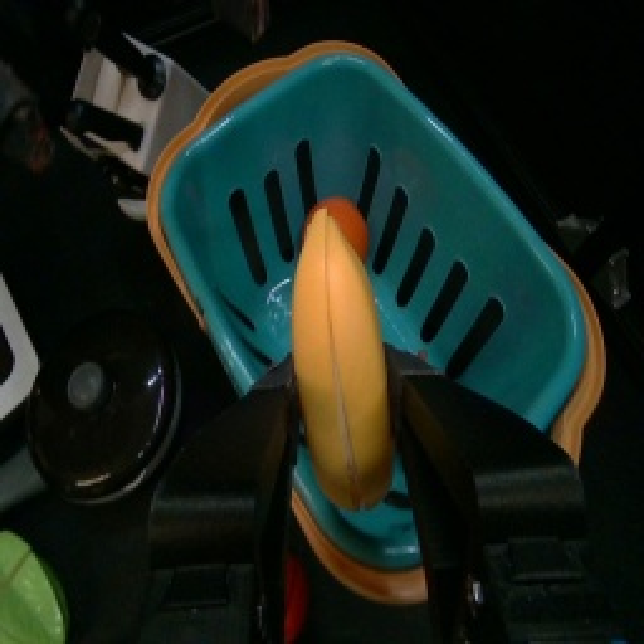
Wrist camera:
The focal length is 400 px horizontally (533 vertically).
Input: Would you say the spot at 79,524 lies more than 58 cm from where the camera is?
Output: No
